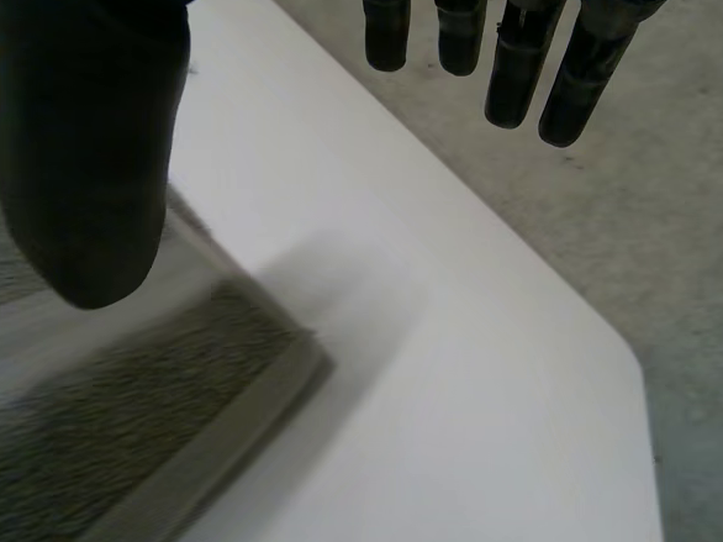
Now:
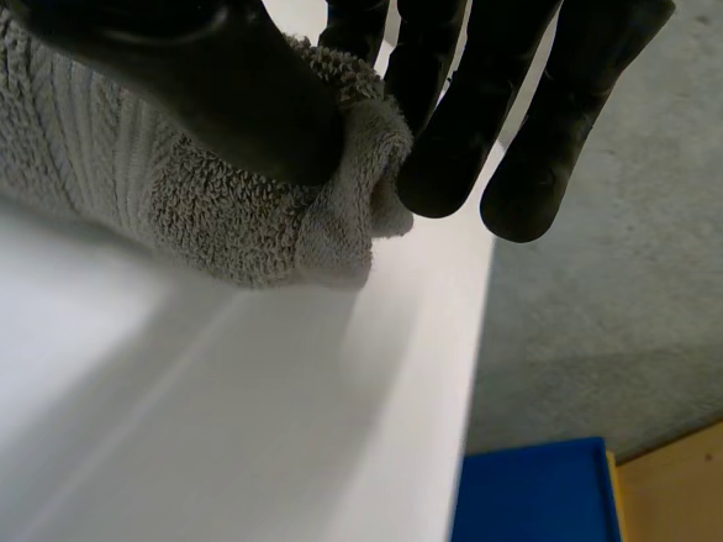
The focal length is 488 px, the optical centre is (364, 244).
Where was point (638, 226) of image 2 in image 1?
out of view
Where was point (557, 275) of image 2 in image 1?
[684, 494]
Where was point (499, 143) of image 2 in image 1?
[632, 353]
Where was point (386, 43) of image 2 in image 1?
[518, 238]
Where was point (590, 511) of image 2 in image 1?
out of view
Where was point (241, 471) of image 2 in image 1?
out of view
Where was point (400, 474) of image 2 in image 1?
out of view
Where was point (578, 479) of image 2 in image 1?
out of view
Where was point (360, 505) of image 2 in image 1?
out of view
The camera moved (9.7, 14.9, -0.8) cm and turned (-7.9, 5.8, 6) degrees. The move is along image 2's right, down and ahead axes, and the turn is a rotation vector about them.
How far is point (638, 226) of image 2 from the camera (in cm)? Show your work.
Same point in image 1: out of view, so can't triangulate
Estimated depth ≈ 65.8 cm
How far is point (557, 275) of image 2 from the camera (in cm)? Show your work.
Same point in image 1: (684, 494)
Lens distortion: small
With the camera's turn undone = (684, 494) rotated by (7.9, -5.8, -6) degrees = (622, 375)
Disparity in y = 375 - 275 = 100 px
Pixels from centre = 375 - 244 = 131 px
Depth = (focal length * move down - pixels from centre * move ahead) / disparity = (488 * 14.9 - 131 * (-0.8)) / 100 = (7271.2 - (-104.8)) / 100 = 7376 / 100 = 73.8 cm
